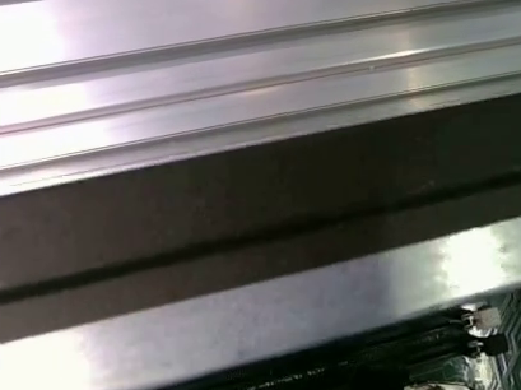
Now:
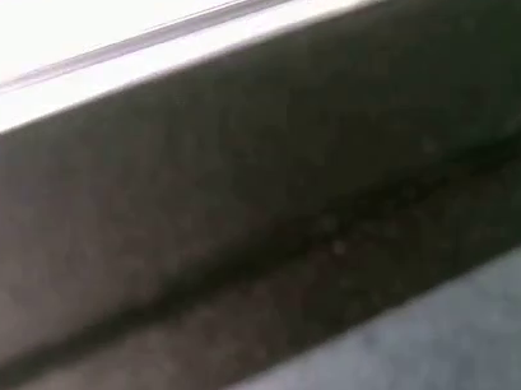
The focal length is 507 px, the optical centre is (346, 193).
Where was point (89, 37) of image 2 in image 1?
[167, 38]
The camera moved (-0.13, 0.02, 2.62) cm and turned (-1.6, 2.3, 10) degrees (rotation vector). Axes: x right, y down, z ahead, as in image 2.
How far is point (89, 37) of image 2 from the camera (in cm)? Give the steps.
In image 1: (167, 38)
Lens distortion: small
With the camera's turn undone = (167, 38) rotated by (1.6, -2.3, -10) degrees = (116, 56)
Shift in x = 116 − 89 = 27 px
Pixels from centre = 116 − 346 = -230 px
Depth = (focal length × move right − pixels from centre × move ahead) ÷ shift = (507 × (-0.13) − (-230) × 2.62) ÷ 27 = (-65.91 − (-602.6)) ÷ 27 = 536.69 ÷ 27 = 19.9 cm
